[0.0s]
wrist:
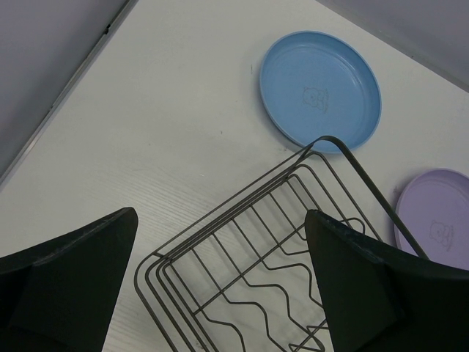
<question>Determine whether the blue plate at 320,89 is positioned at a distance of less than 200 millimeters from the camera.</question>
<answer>Nope</answer>
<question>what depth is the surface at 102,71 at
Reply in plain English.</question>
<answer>The surface at 102,71 sits about 380 millimeters away.</answer>
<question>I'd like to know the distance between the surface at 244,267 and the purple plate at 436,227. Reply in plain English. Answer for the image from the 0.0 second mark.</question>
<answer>Looks like 315 millimeters.</answer>
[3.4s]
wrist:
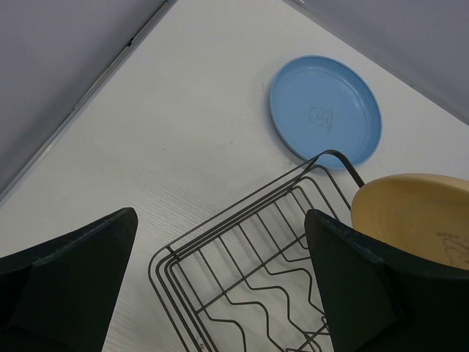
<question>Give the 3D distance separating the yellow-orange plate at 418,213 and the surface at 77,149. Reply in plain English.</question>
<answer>I get 386 millimeters.</answer>
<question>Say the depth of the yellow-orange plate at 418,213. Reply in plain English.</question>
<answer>Looks like 246 millimeters.</answer>
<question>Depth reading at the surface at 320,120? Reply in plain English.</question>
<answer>Maybe 469 millimeters.</answer>
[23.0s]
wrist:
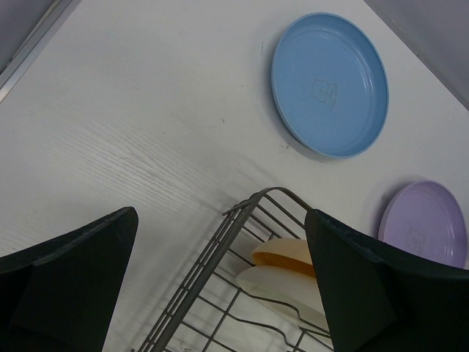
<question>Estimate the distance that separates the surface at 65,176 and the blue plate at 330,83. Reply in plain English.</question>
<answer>Close to 360 millimeters.</answer>
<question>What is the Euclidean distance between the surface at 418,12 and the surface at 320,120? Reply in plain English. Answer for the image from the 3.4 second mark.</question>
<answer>Straight line: 253 millimeters.</answer>
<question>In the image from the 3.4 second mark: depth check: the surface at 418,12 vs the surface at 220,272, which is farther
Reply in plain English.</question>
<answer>The surface at 418,12, I'd say.</answer>
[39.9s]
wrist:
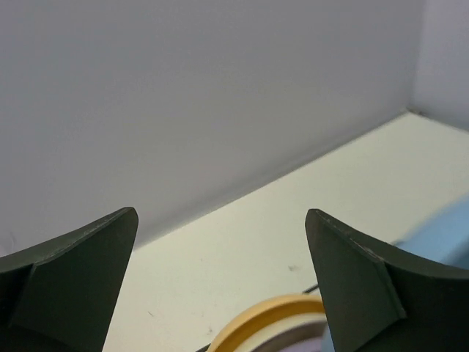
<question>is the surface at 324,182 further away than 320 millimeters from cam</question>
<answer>Yep</answer>
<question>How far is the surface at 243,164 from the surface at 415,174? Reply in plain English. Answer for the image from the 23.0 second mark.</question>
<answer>Estimated: 316 millimeters.</answer>
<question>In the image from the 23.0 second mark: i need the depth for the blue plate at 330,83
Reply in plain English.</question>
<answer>It's roughly 411 millimeters from the lens.</answer>
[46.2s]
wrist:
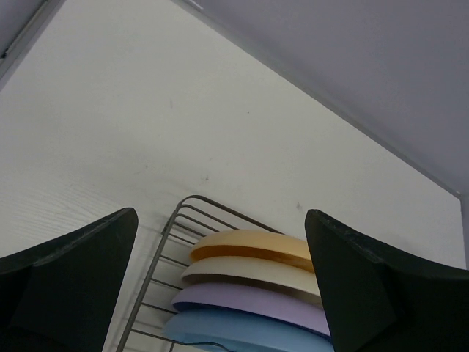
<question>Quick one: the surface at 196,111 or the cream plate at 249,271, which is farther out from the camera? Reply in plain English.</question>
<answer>The surface at 196,111, by depth.</answer>
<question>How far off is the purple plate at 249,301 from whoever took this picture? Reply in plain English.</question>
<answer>That's 243 millimeters.</answer>
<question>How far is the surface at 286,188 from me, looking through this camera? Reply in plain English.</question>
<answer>Roughly 527 millimeters from the viewpoint.</answer>
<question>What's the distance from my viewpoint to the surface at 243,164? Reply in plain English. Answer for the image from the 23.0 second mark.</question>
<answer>357 millimeters or so.</answer>
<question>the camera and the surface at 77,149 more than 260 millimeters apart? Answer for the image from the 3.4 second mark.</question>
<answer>Yep</answer>
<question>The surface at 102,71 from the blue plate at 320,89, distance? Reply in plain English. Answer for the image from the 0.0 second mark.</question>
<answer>Roughly 319 millimeters in a straight line.</answer>
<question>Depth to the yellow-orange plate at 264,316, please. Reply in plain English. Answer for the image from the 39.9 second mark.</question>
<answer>Estimated at 307 millimeters.</answer>
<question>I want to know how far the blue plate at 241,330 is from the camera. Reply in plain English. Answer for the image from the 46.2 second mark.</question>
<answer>It's about 232 millimeters away.</answer>
